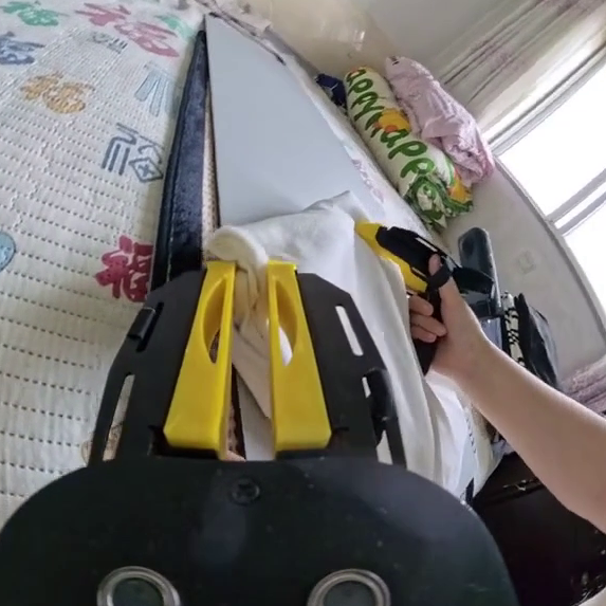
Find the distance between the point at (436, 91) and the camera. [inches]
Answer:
69.9 inches
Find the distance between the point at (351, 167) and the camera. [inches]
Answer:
39.4 inches
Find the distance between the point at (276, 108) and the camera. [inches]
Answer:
30.1 inches
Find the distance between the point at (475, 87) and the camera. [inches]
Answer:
85.1 inches
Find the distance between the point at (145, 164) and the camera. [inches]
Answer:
12.3 inches
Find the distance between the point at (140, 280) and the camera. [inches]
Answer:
10.0 inches
